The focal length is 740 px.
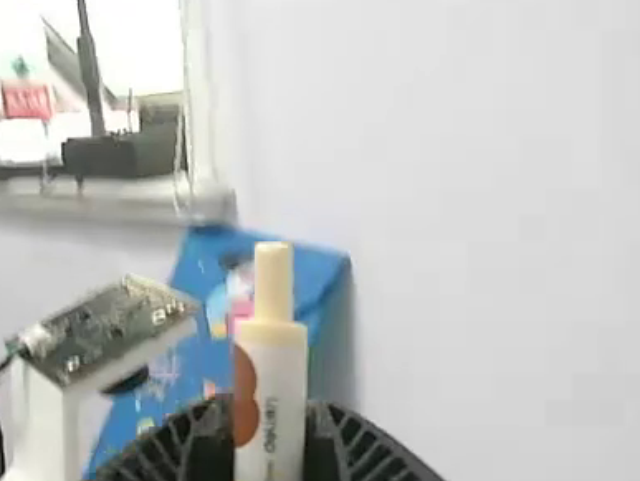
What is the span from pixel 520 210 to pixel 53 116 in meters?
0.693

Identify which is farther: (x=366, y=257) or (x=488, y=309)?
(x=366, y=257)

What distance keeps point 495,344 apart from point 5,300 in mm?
710

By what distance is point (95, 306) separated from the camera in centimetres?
18.2

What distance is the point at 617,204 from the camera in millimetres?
474

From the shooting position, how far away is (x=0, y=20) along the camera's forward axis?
951 millimetres

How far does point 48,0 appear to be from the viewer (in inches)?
42.55

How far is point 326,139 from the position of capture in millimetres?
617

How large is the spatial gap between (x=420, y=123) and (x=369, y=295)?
0.146 meters

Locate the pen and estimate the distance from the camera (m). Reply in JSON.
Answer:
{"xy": [268, 400], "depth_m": 0.112}

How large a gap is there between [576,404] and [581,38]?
0.241 meters

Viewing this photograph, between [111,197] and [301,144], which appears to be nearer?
[301,144]

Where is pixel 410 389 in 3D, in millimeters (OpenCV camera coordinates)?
(73, 120, 595)

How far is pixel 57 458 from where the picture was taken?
169mm

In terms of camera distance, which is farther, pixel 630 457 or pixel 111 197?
pixel 111 197

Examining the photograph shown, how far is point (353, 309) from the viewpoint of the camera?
2.045 ft

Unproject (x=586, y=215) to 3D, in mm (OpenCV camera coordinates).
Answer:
(174, -16, 487)

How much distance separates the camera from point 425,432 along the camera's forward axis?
59.0 centimetres
